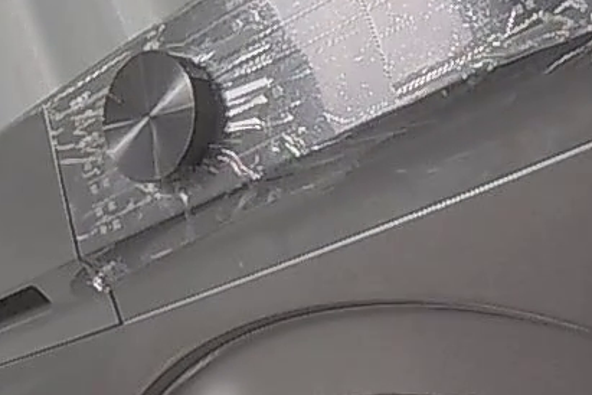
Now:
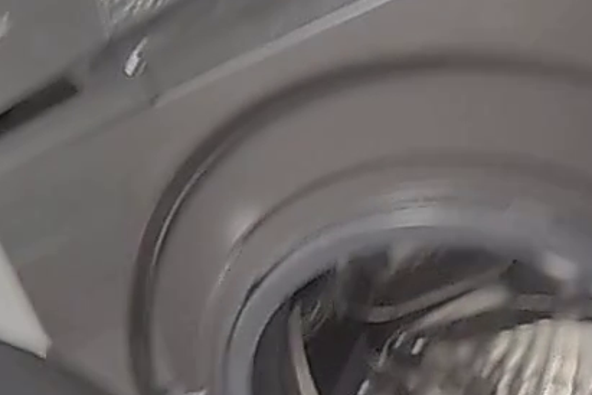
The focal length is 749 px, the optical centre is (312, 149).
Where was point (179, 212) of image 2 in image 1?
out of view
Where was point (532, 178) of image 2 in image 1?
out of view
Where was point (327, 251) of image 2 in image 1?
out of view
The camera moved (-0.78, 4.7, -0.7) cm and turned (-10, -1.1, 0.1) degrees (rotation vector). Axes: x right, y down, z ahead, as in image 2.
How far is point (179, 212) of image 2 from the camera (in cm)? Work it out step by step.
Match in image 1: out of view, so can't triangulate
Depth ~ 42.5 cm
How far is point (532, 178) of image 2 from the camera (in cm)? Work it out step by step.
Match in image 1: out of view, so can't triangulate
Depth ~ 32.0 cm
